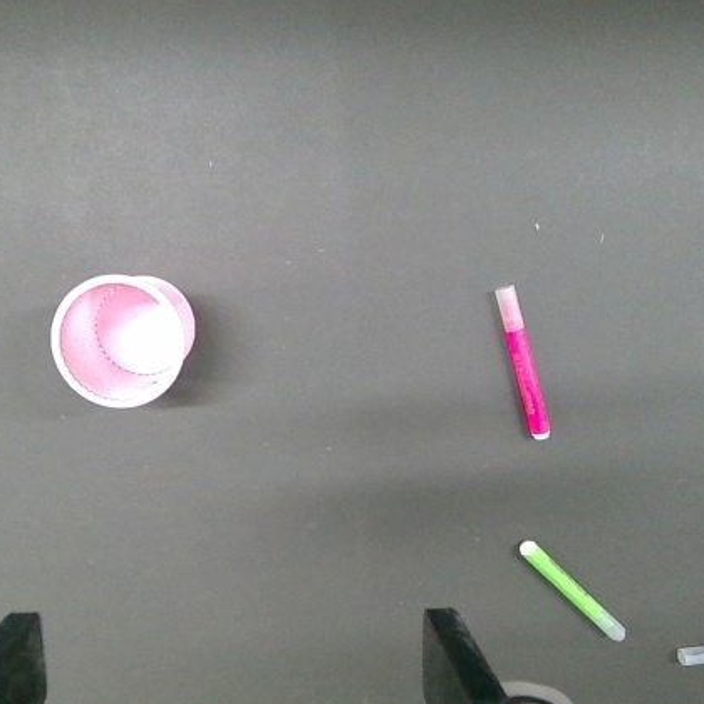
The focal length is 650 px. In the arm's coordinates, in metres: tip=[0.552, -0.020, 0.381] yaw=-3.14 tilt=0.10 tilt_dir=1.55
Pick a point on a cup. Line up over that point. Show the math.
Cup: pixel (124, 329)
Where the gripper would land: (265, 393)
Gap right in the picture ≈ -0.112 m
Gap up in the picture ≈ 0.057 m
Picture right, in the arm's axes = (cos(yaw), sin(yaw)) = (cos(-3.14), sin(-3.14)) = (-1.000, -0.002)
Picture up, in the arm's axes = (-sin(yaw), cos(yaw)) = (0.002, -1.000)
Move = gap right × picture right + gap up × picture up = -0.112 × (-1.000, -0.002) + 0.057 × (0.002, -1.000) = (0.112, -0.057) m
Target = tip + move = (0.552, -0.020) + (0.112, -0.057) = (0.664, -0.077) m
Length of the move = √(0.112² + (-0.057)²) = 0.126 m
Lined up before moving (within 0.02 m)? 0.126 ≥ 0.02, so no
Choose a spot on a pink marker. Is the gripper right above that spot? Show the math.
Pink marker: pixel (518, 346)
Where the gripper would land: (265, 393)
Gap right in the picture ≈ 0.207 m
Gap up in the picture ≈ 0.037 m
Picture right, in the arm's axes = (cos(yaw), sin(yaw)) = (cos(-3.14), sin(-3.14)) = (-1.000, -0.002)
Picture up, in the arm's axes = (-sin(yaw), cos(yaw)) = (0.002, -1.000)
Move = gap right × picture right + gap up × picture up = 0.207 × (-1.000, -0.002) + 0.037 × (0.002, -1.000) = (-0.207, -0.037) m
Target = tip + move = (0.552, -0.020) + (-0.207, -0.037) = (0.345, -0.057) m
Length of the move = √((-0.207)² + (-0.037)²) = 0.210 m
Lined up (within 0.02 m)? 0.210 ≥ 0.02, so no
